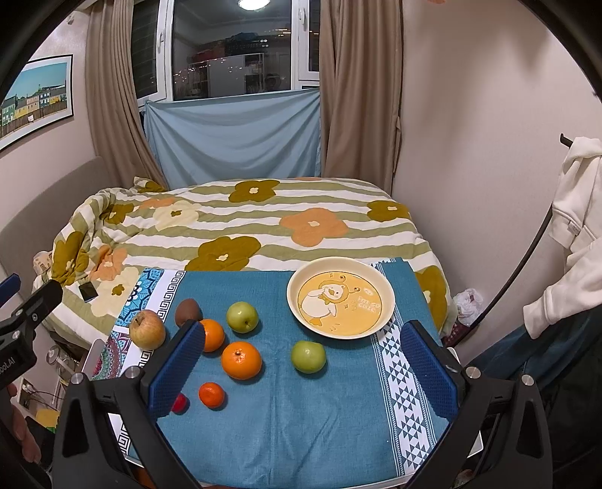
(1) If you measured both the plate at x=341, y=298 and the green apple at x=308, y=355, which would turn out narrower?
Solution: green apple
(2) Which direction on screen, down or up, brings the blue cloth at x=262, y=134 to the green apple at x=308, y=355?
Solution: down
(3) If someone slid the plate at x=341, y=298 over to the blue cloth at x=262, y=134, would it travel up or down in the frame?
Solution: up
